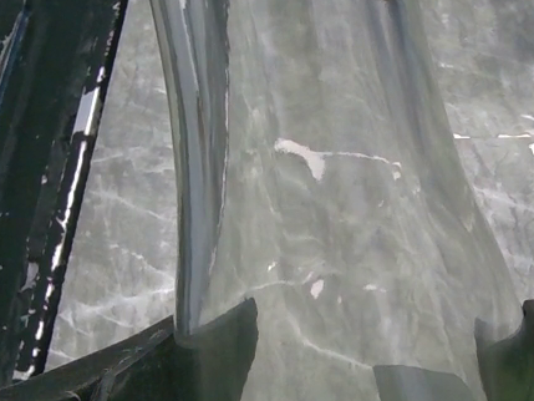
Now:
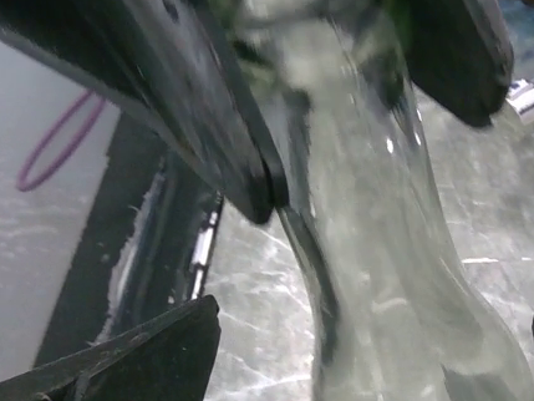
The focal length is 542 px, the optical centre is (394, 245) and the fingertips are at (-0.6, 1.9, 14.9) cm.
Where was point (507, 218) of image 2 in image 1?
[482, 86]
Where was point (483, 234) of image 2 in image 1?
[452, 105]
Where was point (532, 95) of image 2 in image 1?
out of view
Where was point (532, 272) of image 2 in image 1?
[511, 152]
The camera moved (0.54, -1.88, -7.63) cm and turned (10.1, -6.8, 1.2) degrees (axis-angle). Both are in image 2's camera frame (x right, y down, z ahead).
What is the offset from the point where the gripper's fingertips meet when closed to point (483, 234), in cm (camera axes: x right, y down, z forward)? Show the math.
Match in image 1: (452, 105)
Lens distortion: small
Without the rotation = (452, 105) rotated by (-10.1, 6.8, -1.2) degrees = (514, 200)
Shift in y = 200 - 234 = -34 px
Pixels from centre = 200 - 245 = -45 px
Depth = (focal length * move down - pixels from centre * move ahead) / shift = (542 * (-1.88) - (-45) * (-7.63)) / (-34) = (-1018.96 - 343.35) / (-34) = -1362.31 / (-34) = 40.1 cm
Right of the camera = (x - centre x) * depth / focal length = (483 - 394) * 40.1 / 542 = 6.6 cm
Down from the camera = (y - centre y) * depth / focal length = (234 - 245) * 40.1 / 542 = -0.8 cm
From the fingertips = (right, down, depth) - fingertips = (6.6, -0.8, 40.1) - (-0.6, 1.9, 14.9) = (7.2, -2.7, 25.2) cm
Between the fingers? no
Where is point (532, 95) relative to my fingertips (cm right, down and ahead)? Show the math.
Match in image 1: out of view, so can't triangulate
Depth ~ 33.9 cm
Right of the camera = (x - centre x) * depth / focal length = (532 - 394) * 33.9 / 542 = 8.6 cm
Down from the camera = (y - centre y) * depth / focal length = (95 - 245) * 33.9 / 542 = -9.4 cm
From the fingertips = (right, down, depth) - fingertips = (8.6, -9.4, 33.9) - (-0.6, 1.9, 14.9) = (9.2, -11.3, 19.0) cm
Between the fingers? no
